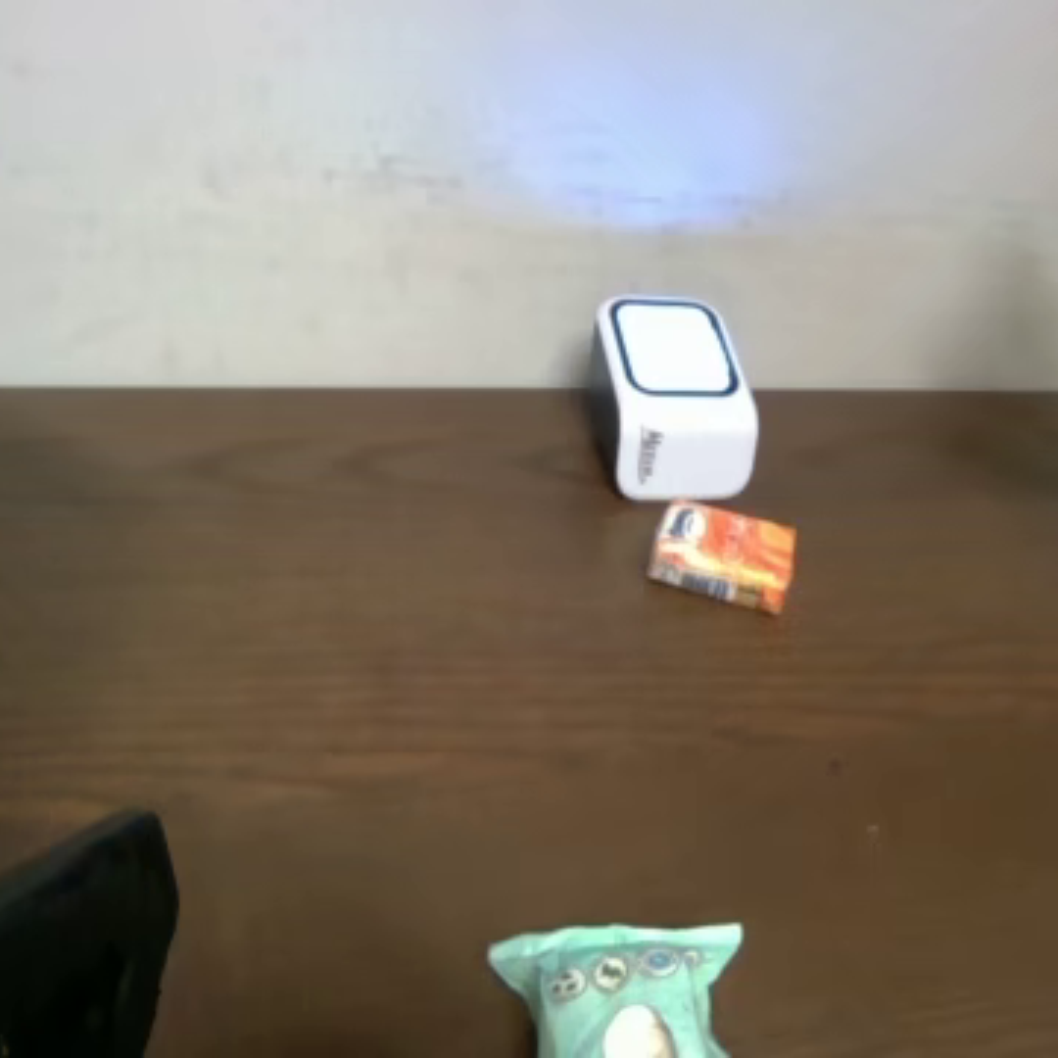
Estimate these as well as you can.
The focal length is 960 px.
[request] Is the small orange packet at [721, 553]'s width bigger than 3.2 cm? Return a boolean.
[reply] true
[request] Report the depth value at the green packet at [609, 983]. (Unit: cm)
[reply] 30.5
